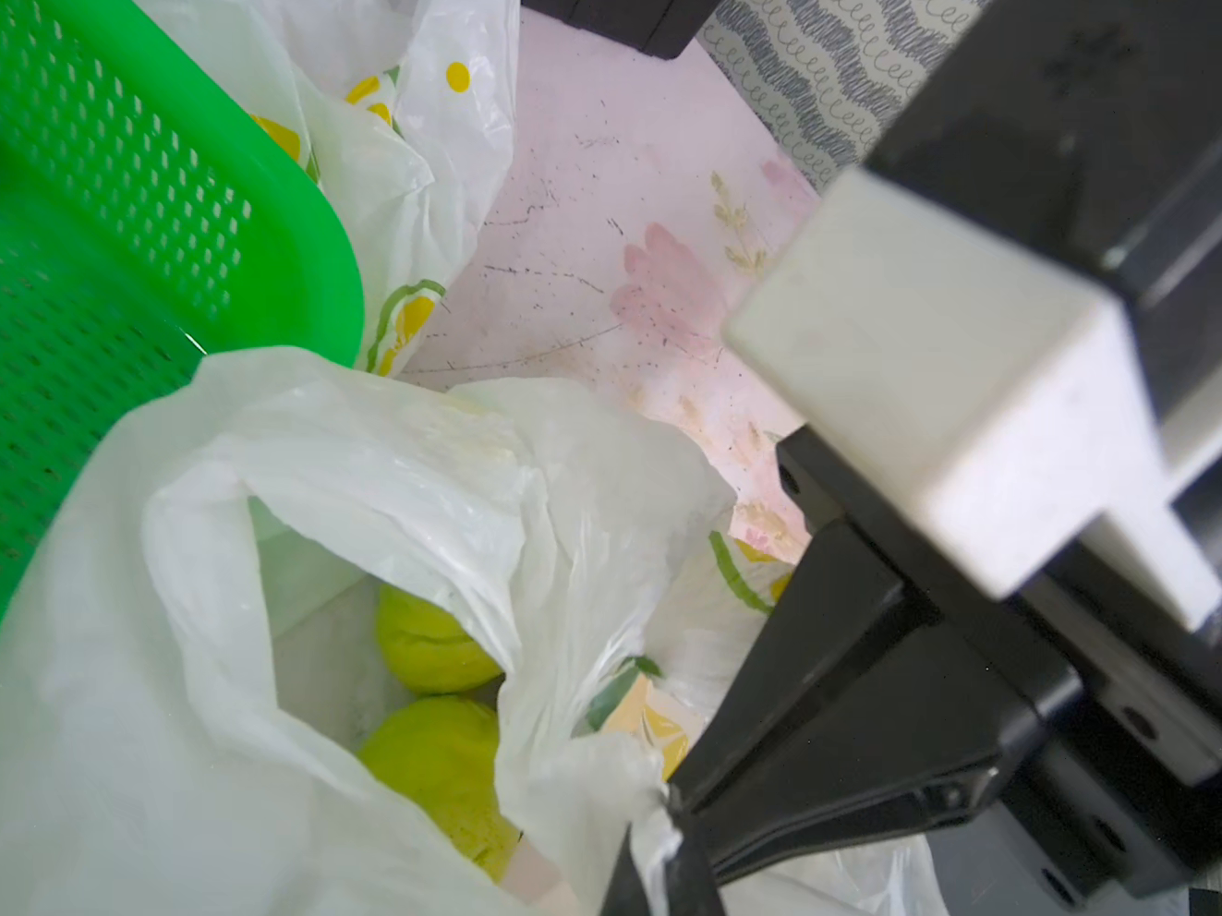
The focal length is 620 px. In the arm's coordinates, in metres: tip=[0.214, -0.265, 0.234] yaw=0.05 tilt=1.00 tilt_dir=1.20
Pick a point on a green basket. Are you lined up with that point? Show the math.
Green basket: at (13, 299)
Spot straight below the gripper: (394, 813)
Error right in the picture ~ -0.170 m
Error up in the picture ~ 0.175 m
Picture right, in the arm's axes = (cos(yaw), sin(yaw)) = (cos(0.05), sin(0.05)) = (0.999, 0.050)
Picture up, in the arm's axes = (-sin(yaw), cos(yaw)) = (-0.050, 0.999)
Move = error right * picture right + error up * picture up = -0.170 * (0.999, 0.050) + 0.175 * (-0.050, 0.999) = (-0.179, 0.166) m
Goal = tip + move = (0.214, -0.265) + (-0.179, 0.166) = (0.035, -0.099) m
Length of the move = sqrt((-0.179)**2 + 0.166**2) = 0.244 m
Lined up (within 0.02 m)? 0.244 >= 0.02, so no
